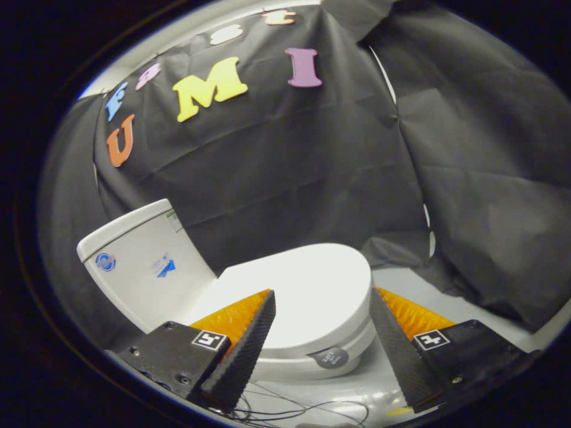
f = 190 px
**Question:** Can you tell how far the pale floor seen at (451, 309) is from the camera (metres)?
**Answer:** Approximately 0.428 m.

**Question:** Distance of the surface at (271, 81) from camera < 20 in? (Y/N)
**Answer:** N

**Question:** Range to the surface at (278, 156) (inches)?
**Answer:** Looks like 34.8 in.

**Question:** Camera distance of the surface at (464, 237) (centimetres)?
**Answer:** That's 43.9 cm.

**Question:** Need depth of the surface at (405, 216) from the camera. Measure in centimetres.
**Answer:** The surface at (405, 216) sits about 81.9 cm away.

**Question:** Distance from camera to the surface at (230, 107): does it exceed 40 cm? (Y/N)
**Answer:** Y

